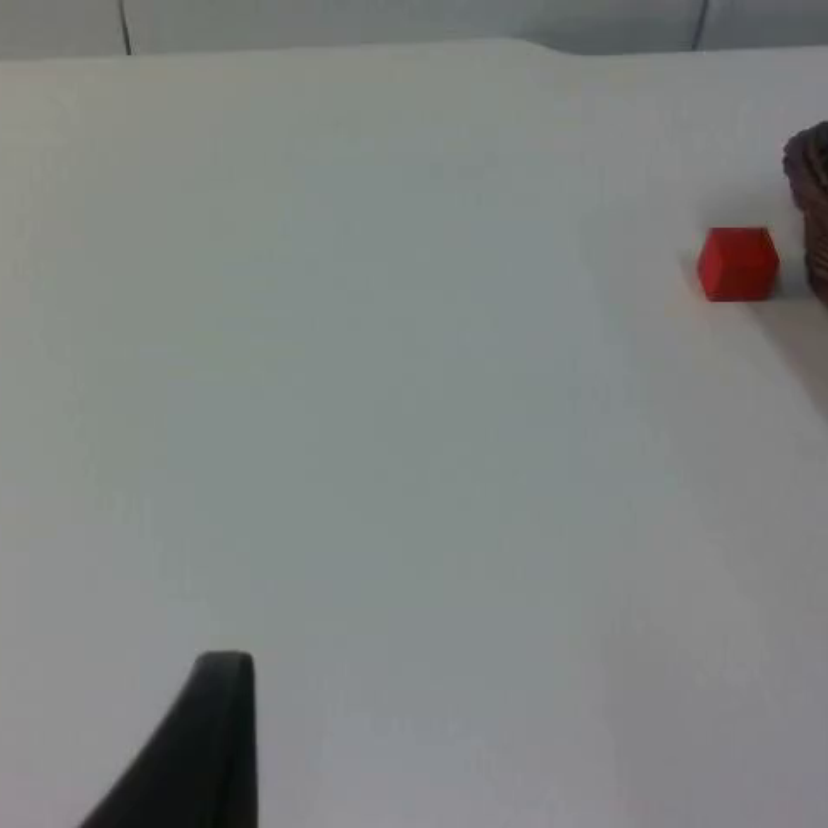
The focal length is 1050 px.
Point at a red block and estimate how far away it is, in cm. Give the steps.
Location: (739, 263)
Edges: (738, 228), (738, 301)
Apparent span = 301 - 228 = 73 px
Real span: about 3.8 cm
Distance = focal length * real span / apparent span = 1050 * 3.8 / 73 = 54.7 cm
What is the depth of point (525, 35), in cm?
74.9
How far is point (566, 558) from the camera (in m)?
0.464
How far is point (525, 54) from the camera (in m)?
0.732
